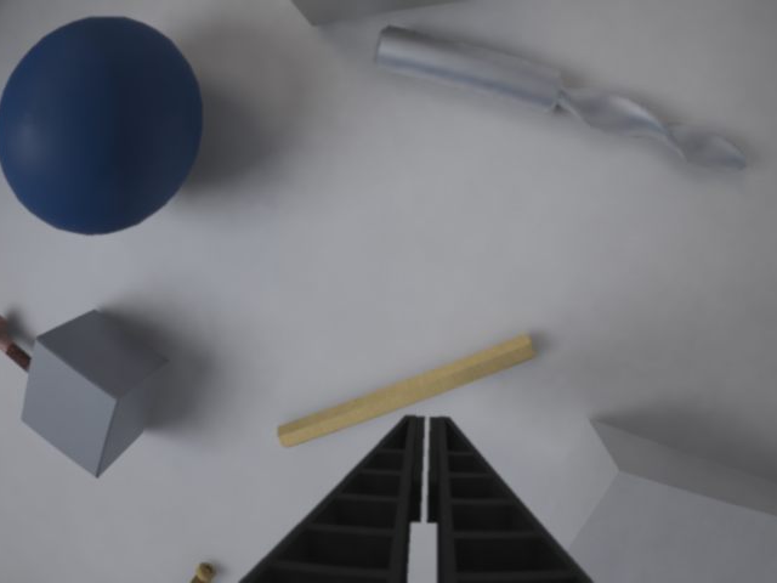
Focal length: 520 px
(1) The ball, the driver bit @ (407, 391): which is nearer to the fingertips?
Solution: The driver bit
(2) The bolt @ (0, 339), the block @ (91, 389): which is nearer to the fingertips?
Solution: The block
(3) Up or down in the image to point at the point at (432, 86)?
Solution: Up
